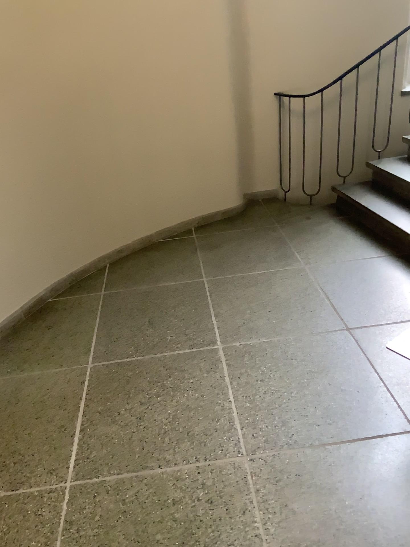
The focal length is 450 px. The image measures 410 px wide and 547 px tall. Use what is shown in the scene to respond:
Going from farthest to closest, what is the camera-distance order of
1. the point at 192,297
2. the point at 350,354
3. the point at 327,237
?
1. the point at 327,237
2. the point at 192,297
3. the point at 350,354

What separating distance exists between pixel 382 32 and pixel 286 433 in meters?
3.44

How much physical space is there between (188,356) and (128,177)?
5.13 feet

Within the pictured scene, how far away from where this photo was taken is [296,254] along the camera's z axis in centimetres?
320

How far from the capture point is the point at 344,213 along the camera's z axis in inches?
149

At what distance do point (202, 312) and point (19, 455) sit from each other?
1.21 meters

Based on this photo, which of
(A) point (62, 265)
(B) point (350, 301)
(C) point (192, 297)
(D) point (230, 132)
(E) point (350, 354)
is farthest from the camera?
(D) point (230, 132)

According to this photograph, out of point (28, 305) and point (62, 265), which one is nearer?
point (28, 305)

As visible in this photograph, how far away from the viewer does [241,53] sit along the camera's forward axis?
367cm

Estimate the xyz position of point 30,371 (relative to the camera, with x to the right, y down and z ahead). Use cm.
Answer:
(-89, 53, 231)

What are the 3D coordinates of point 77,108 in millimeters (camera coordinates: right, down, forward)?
(-801, -998, 2855)

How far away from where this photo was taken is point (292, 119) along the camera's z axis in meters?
3.98

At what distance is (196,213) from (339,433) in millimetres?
2382

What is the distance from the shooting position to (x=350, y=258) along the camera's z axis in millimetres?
3080

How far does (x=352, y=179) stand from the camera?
4203mm

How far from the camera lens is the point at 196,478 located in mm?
1668

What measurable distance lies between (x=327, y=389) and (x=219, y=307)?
86 centimetres

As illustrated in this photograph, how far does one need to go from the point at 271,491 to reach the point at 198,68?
287 centimetres

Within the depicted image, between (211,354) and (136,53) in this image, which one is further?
(136,53)

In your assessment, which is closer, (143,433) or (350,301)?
(143,433)

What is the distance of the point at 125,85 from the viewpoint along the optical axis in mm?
3066

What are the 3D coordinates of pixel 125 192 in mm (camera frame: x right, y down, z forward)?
(-573, -552, 3328)

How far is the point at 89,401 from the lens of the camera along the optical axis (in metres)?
2.07
